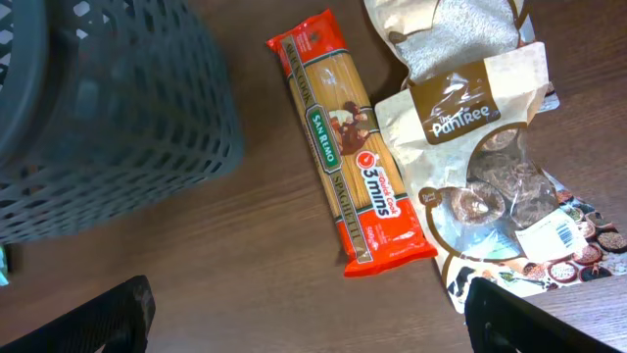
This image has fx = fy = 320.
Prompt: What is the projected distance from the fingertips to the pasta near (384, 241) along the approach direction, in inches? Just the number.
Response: 7.7

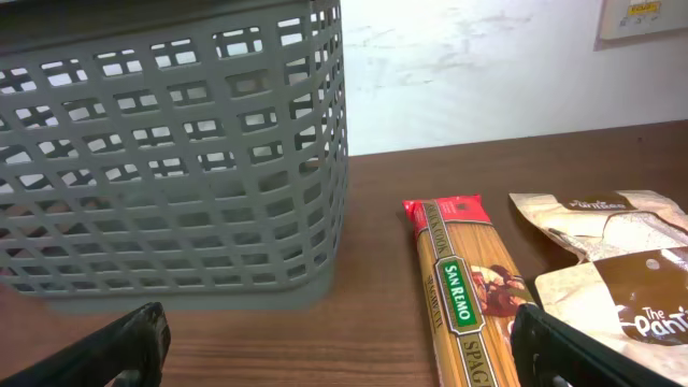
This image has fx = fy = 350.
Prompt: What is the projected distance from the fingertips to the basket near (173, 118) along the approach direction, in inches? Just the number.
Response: 5.5

